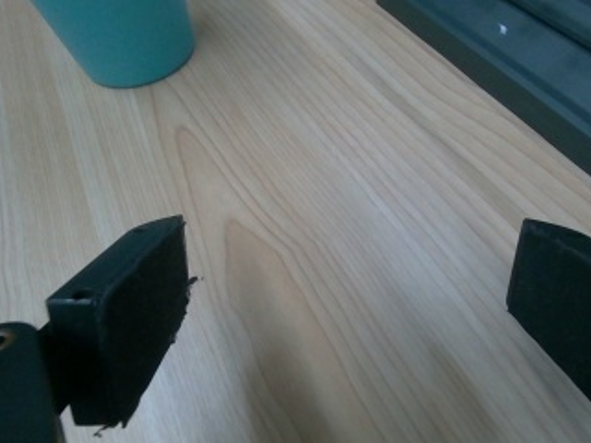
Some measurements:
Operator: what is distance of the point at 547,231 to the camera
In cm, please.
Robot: Approx. 8.0 cm
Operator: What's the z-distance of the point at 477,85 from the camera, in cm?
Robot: Approx. 18.3 cm
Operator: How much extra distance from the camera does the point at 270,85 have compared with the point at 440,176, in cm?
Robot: Approx. 3.9 cm
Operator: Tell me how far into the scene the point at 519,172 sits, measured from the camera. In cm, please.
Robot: Approx. 15.3 cm
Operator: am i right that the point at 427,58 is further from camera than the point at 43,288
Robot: Yes
